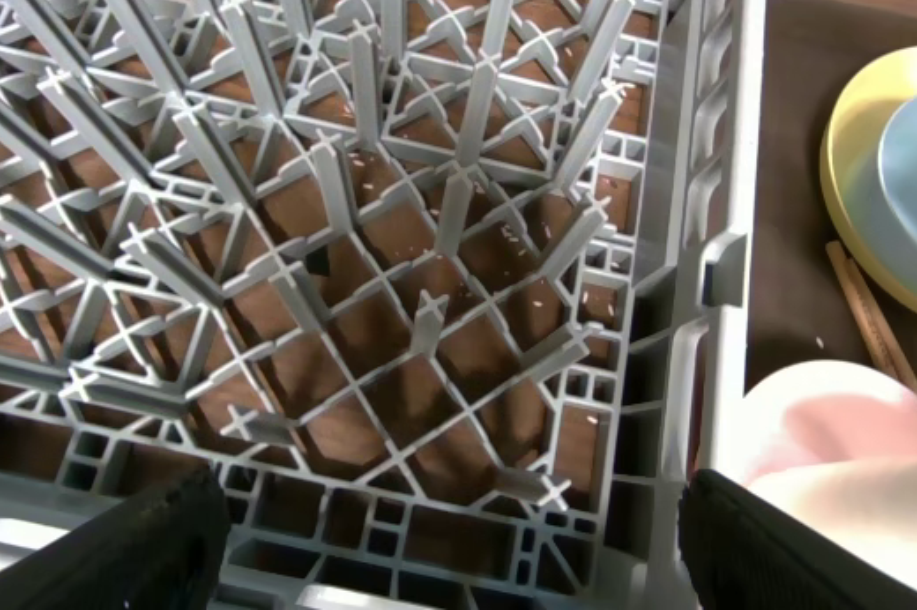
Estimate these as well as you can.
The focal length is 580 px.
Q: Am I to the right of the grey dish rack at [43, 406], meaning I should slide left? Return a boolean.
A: True
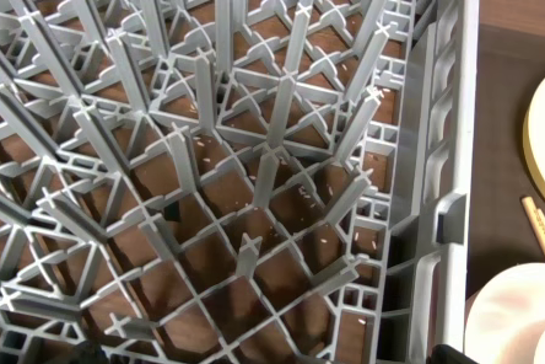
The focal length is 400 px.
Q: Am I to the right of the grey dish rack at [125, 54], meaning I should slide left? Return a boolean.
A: True
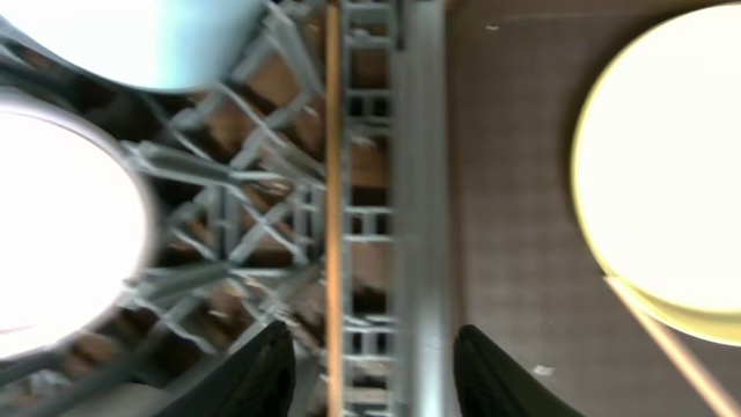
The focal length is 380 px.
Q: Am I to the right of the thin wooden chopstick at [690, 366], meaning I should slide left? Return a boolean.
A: False
